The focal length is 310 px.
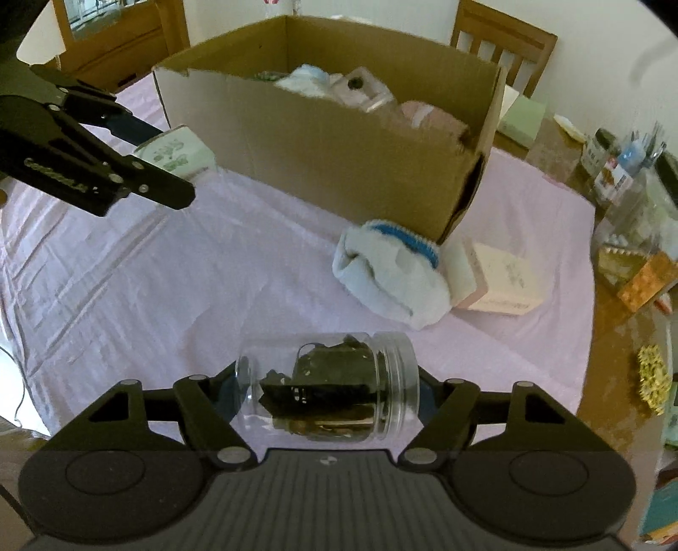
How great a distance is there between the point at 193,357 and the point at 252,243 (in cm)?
9.6

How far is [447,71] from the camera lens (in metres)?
0.268

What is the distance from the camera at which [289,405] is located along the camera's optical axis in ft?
0.339

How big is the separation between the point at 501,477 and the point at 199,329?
195mm

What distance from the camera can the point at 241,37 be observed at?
0.264 m

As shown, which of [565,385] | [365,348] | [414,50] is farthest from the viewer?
[414,50]

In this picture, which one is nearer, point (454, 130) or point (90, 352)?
point (90, 352)

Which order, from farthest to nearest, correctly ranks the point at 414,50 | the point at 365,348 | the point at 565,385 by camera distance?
the point at 414,50
the point at 565,385
the point at 365,348

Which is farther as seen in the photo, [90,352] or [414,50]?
[414,50]

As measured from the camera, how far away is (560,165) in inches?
13.05

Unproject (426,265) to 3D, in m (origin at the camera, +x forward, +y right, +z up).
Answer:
(0.191, 0.062, 0.016)

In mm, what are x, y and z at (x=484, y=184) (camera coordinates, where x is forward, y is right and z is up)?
(283, 161, 111)

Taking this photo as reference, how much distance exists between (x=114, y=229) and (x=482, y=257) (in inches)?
11.98

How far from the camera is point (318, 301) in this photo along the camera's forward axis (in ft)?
0.695

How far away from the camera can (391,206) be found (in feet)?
0.676

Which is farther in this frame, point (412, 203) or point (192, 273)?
point (192, 273)

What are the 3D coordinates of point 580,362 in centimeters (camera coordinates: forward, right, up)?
(19.2, 20.6, -5.8)

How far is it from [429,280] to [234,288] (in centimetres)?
13.1

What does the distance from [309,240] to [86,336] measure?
0.194m

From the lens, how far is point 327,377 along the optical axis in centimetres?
10.9

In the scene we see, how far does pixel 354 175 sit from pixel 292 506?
0.195 meters

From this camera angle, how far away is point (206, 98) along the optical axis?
202 mm

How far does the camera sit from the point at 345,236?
199mm
